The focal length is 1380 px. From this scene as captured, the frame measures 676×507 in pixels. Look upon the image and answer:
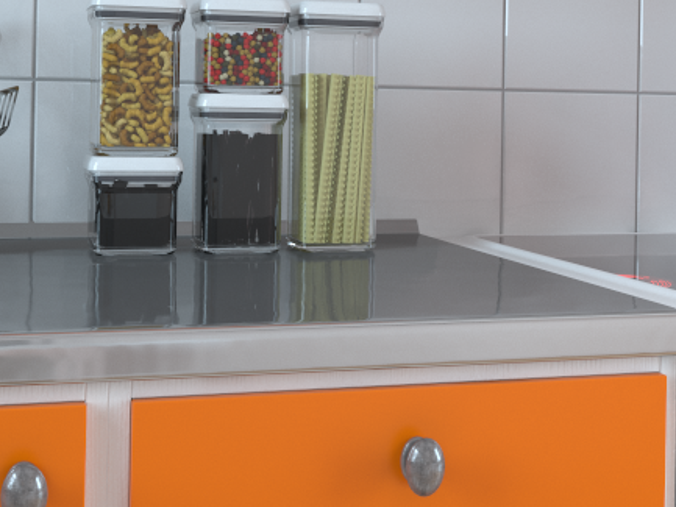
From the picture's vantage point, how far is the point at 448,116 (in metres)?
1.69

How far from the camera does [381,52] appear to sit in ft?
5.43

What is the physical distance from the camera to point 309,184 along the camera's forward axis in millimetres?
1436

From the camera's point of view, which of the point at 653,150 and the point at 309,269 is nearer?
the point at 309,269

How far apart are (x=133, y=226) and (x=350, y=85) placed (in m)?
0.26

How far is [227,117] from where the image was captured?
140 cm

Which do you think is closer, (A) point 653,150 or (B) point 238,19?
(B) point 238,19

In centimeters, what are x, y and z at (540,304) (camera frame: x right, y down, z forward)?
(16, 4, 107)

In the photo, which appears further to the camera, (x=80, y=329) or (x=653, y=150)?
(x=653, y=150)

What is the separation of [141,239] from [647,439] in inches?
22.6

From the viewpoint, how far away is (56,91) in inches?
61.7

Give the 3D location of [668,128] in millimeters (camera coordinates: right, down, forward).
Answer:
(429, -160, 1763)

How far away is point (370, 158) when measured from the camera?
145cm

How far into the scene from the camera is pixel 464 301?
1084 mm

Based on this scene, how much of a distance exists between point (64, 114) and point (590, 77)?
0.65m

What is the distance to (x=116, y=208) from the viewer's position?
1.39 metres

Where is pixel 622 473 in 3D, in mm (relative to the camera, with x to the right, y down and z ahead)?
(213, 164, 1044)

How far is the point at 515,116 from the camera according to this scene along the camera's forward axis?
1.71m

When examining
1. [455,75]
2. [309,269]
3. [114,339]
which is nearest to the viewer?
[114,339]

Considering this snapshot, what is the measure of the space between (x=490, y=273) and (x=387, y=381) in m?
0.30

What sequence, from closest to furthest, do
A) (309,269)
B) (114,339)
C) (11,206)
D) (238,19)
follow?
(114,339) < (309,269) < (238,19) < (11,206)

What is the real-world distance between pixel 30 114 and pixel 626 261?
68cm

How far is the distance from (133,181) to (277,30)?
0.21 m
